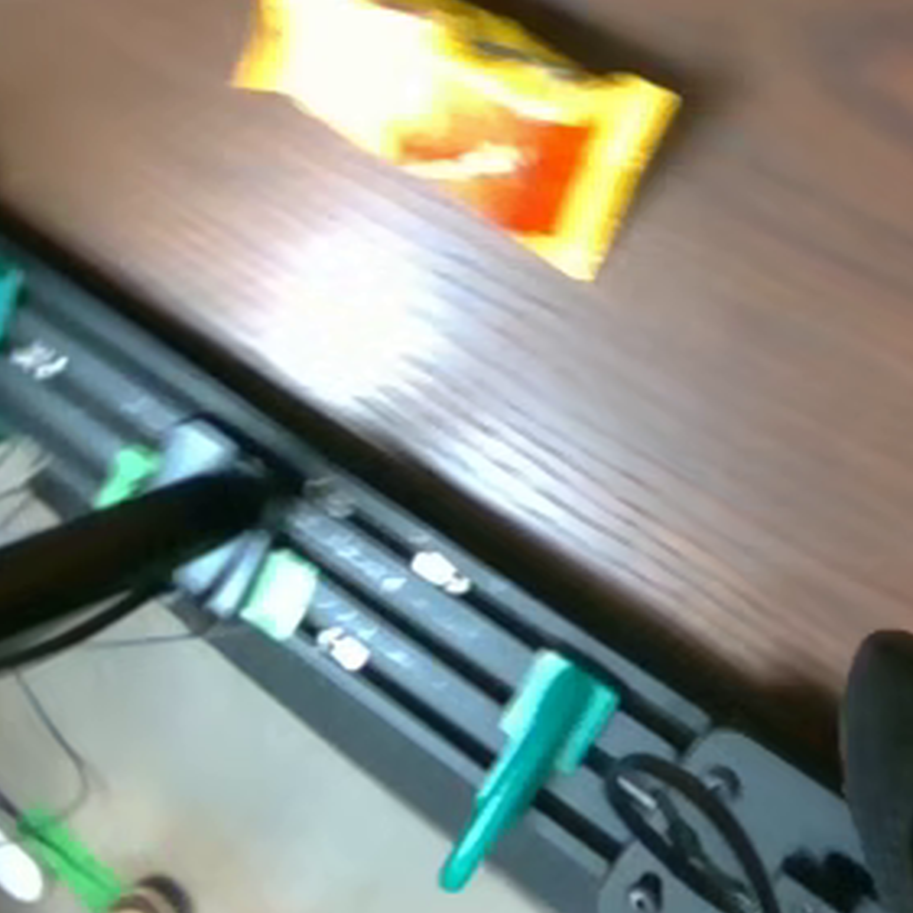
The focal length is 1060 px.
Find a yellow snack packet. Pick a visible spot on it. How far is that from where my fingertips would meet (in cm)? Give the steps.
Where the fingertips would meet: pixel (316, 717), depth ≈ 9.5 cm
Yellow snack packet: pixel (417, 73), depth ≈ 27.2 cm
Ahead = object depth − fingertip depth = 27.2 − 9.5 = 17.7 cm
Right of the fingertips ≈ 2.6 cm
Down from the fingertips ≈ -10.1 cm
Total distance = √(ahead² + right² + down²) = √(17.7² + 2.6² + (-10.1)²) = 20.5 cm
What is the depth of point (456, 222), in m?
0.311
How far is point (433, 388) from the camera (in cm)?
31.9
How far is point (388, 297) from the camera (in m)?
0.323
